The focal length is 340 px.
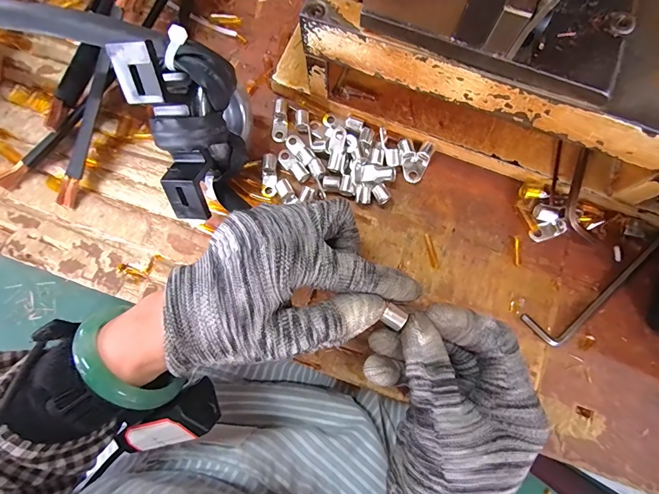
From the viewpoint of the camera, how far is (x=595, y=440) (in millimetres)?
219

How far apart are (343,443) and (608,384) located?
21.3 cm

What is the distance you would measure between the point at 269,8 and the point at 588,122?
0.859 feet

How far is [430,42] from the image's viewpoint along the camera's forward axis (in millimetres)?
180

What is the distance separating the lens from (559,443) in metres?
0.220

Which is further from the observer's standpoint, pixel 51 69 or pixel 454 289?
pixel 51 69

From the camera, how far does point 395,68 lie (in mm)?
202

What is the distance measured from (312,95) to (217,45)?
4.05 inches

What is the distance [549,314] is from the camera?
0.237m

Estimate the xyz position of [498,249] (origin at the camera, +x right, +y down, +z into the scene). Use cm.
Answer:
(12.2, 0.2, 24.7)

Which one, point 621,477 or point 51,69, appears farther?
point 51,69

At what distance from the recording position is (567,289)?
0.240m

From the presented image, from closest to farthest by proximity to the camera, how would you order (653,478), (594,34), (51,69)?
(594,34) → (653,478) → (51,69)

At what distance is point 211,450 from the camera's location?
284 millimetres

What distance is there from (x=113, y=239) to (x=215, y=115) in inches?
4.97

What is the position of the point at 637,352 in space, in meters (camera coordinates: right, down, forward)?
(0.208, 0.071, 0.231)

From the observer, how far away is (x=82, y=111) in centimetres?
25.8

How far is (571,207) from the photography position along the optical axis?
0.761 ft

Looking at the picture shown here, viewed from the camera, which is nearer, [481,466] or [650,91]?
[481,466]

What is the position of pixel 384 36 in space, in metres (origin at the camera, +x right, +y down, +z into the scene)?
(0.030, -0.115, 0.187)

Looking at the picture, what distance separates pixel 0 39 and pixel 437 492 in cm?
45.2

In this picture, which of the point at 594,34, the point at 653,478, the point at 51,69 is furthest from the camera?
the point at 51,69

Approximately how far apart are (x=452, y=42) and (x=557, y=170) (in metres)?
0.128
